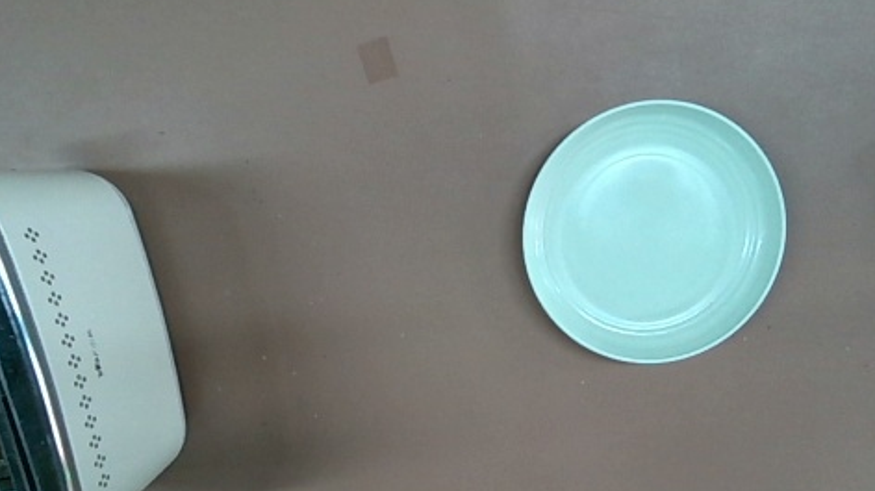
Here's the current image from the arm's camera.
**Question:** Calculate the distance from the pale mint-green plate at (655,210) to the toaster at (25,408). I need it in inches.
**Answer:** 18 inches

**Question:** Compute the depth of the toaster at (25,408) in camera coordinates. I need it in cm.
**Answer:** 41 centimeters

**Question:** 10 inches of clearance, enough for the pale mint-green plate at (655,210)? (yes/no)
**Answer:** yes

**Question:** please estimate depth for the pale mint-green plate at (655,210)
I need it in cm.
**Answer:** 56 centimeters

